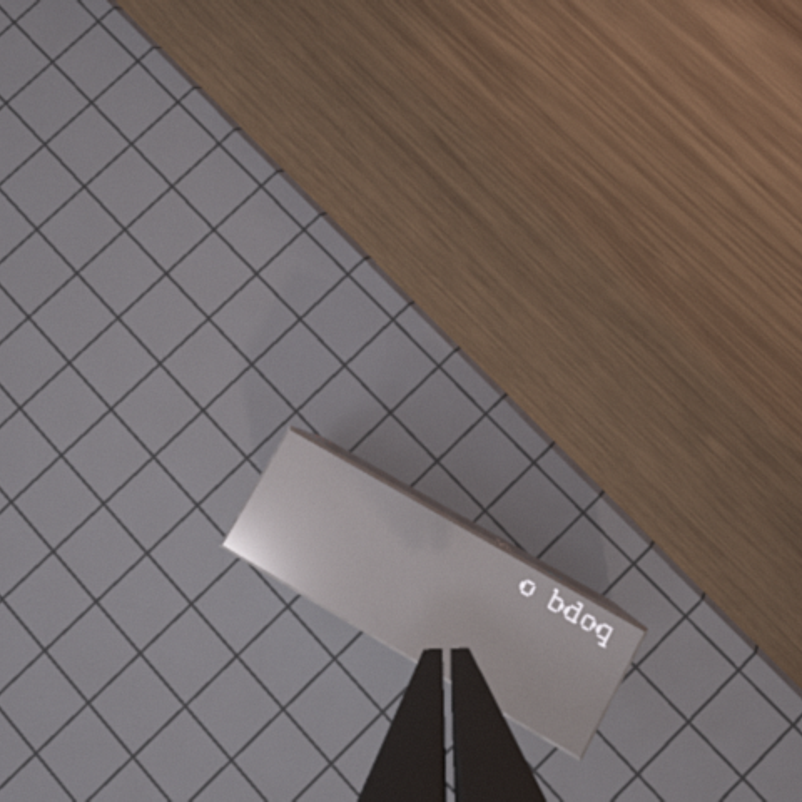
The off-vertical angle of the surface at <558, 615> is 90°.
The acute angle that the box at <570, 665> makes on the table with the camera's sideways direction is 30°.
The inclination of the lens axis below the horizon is 81°.
